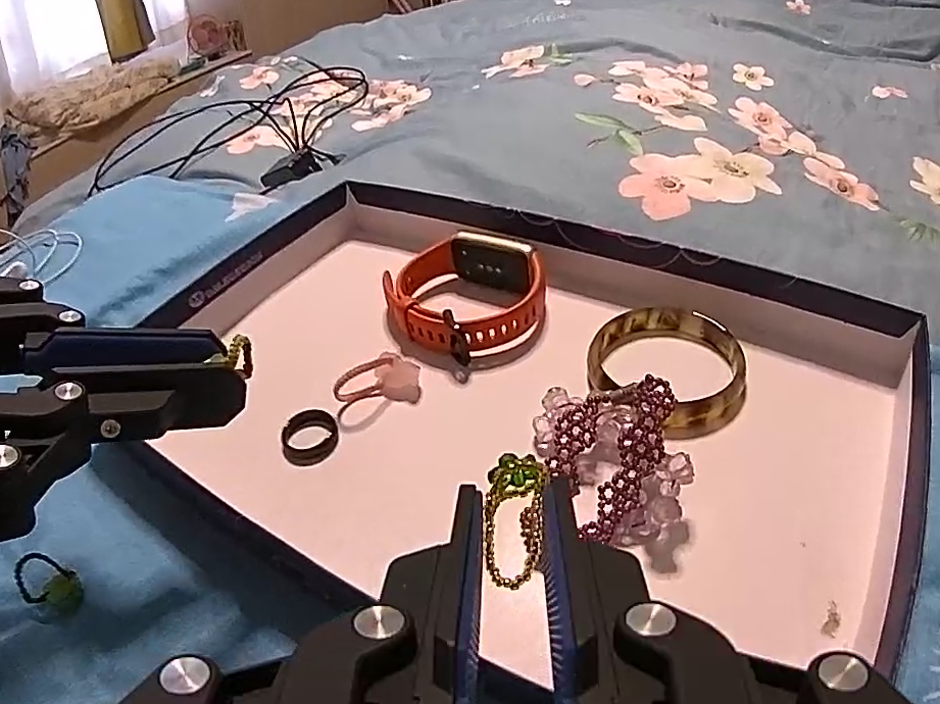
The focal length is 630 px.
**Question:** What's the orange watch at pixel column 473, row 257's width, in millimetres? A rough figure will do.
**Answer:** Roughly 66 mm.

